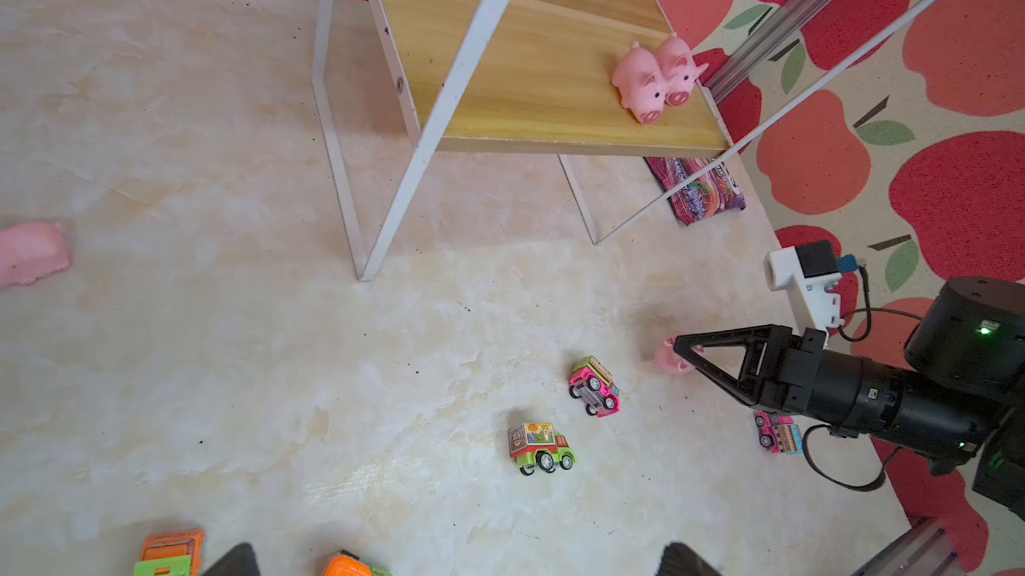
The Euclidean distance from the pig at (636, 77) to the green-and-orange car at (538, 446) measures 26.8 centimetres.
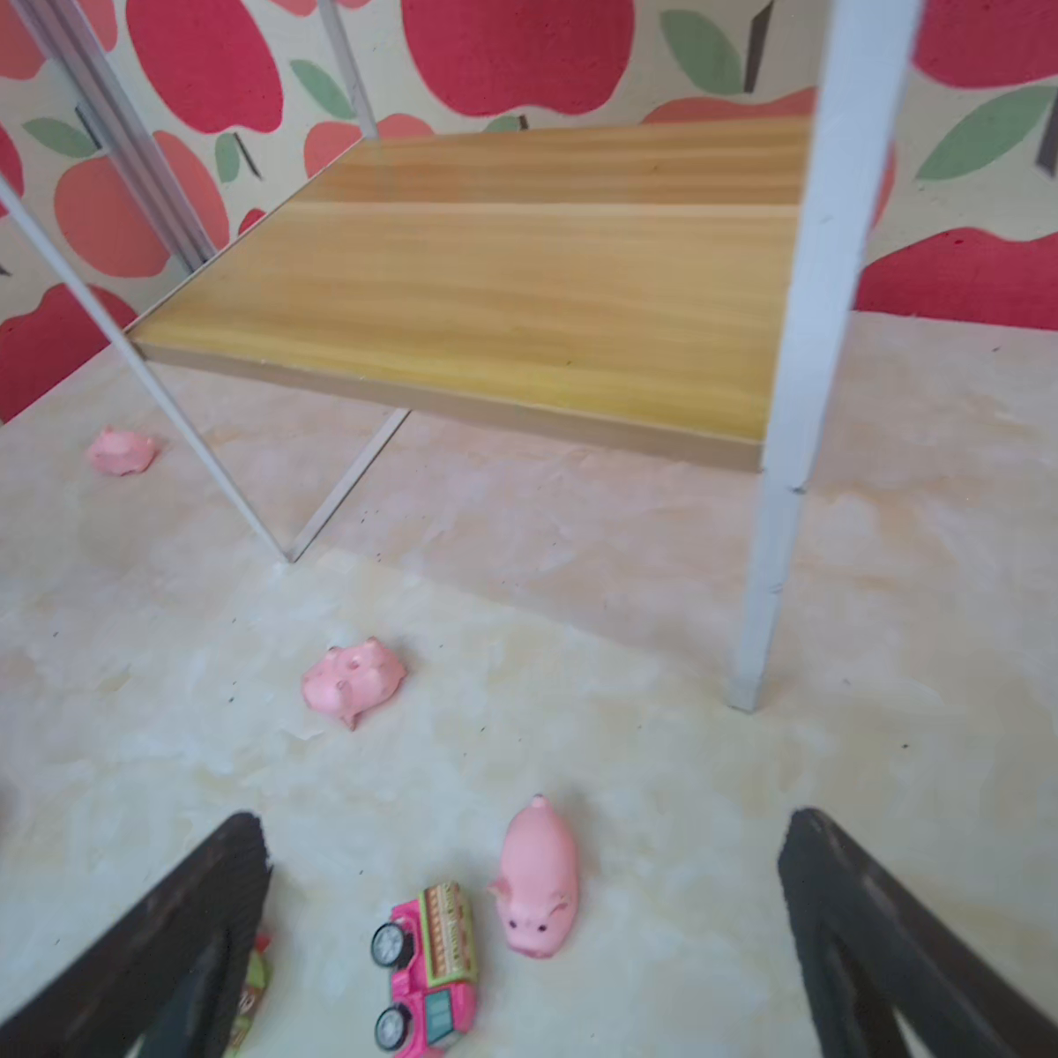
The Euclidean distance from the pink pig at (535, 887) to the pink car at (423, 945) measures 4.5 centimetres.
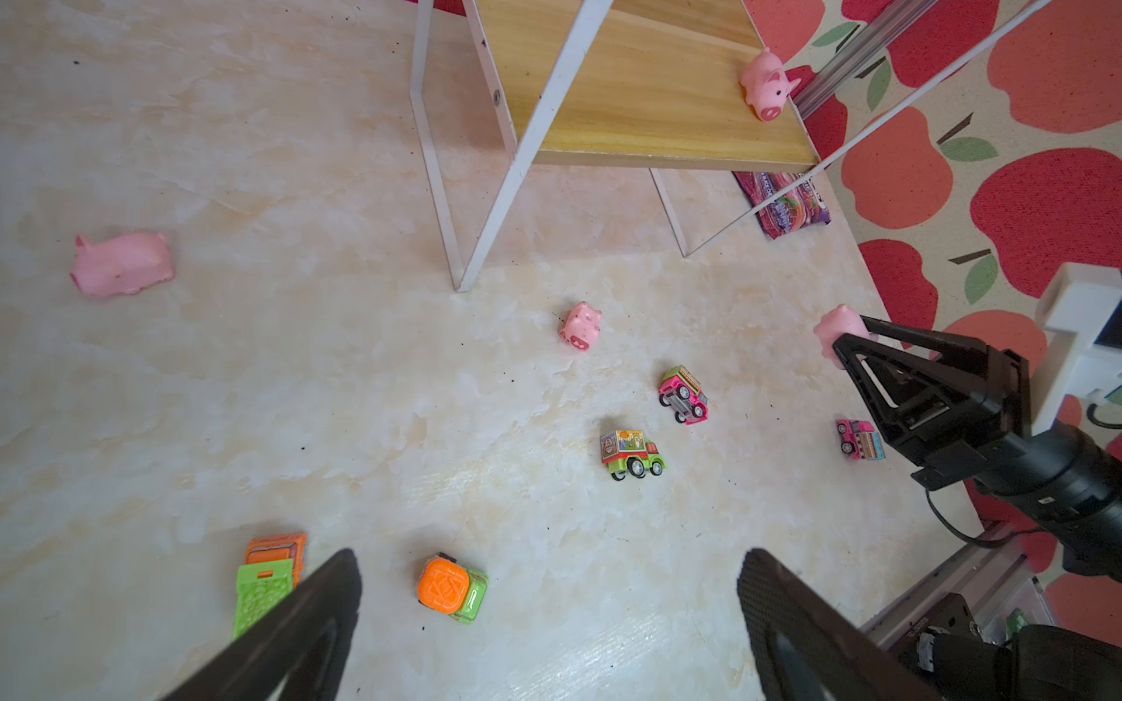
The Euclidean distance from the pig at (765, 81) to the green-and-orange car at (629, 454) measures 29.7 centimetres.
